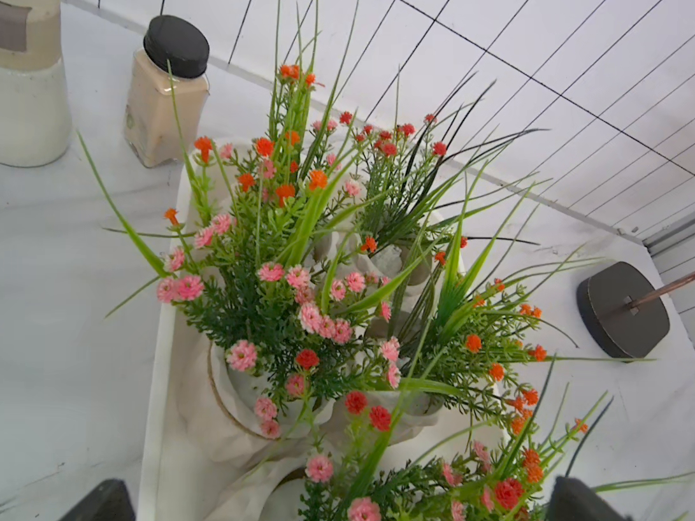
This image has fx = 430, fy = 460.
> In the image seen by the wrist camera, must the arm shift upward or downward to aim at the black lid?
up
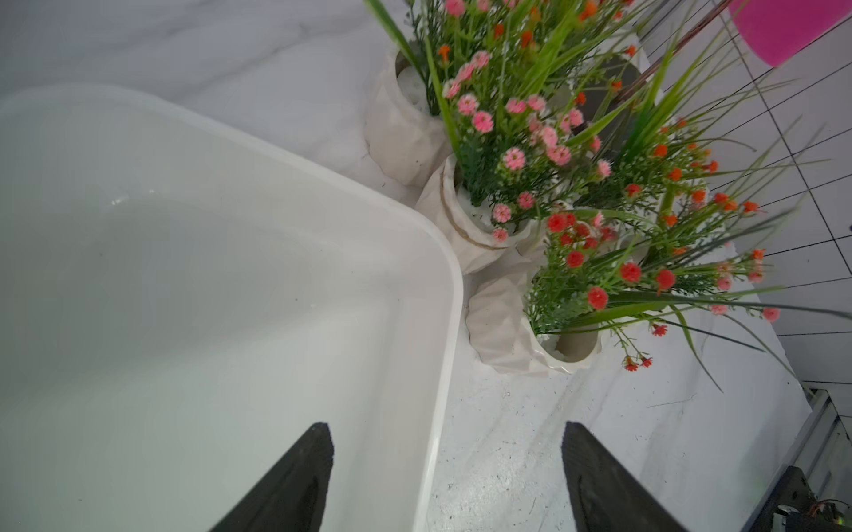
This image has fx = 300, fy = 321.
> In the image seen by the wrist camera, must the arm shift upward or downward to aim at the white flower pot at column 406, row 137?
up
